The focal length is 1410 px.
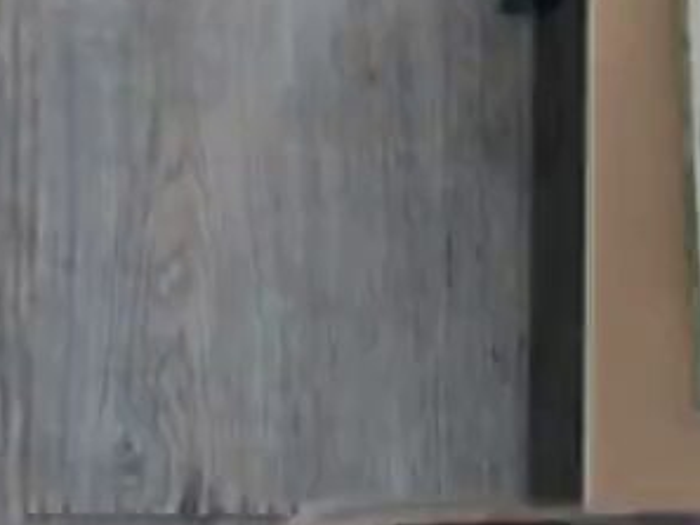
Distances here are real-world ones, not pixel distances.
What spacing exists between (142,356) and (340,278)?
0.230 feet

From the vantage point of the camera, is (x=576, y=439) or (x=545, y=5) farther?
(x=545, y=5)

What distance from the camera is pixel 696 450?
1.277 ft

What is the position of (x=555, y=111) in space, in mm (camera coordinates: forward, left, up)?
(448, -63, 46)

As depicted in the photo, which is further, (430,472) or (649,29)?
(430,472)

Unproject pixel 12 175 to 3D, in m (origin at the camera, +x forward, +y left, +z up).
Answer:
(0.464, 0.110, 0.028)

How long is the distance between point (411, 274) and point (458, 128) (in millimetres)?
53

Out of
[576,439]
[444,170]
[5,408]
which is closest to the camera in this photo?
[576,439]

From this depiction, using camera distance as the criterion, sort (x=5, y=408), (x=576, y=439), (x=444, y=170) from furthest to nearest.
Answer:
1. (x=444, y=170)
2. (x=5, y=408)
3. (x=576, y=439)

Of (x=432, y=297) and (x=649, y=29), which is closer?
(x=649, y=29)

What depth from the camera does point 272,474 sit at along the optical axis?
1.487 feet

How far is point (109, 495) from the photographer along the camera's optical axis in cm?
44.6

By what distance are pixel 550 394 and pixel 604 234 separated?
0.200ft

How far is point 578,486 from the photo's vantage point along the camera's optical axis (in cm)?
39.6

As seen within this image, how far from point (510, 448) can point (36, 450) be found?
0.154 metres

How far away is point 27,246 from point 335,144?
0.107 meters

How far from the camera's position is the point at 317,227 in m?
0.472

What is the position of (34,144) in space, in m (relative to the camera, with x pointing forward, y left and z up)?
(0.467, 0.104, 0.039)

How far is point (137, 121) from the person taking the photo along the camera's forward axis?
0.473m

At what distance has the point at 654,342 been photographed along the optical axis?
394 millimetres

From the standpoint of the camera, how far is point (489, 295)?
474 millimetres

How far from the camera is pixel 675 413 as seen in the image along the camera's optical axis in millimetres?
391

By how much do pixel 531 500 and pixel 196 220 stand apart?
14.2 cm
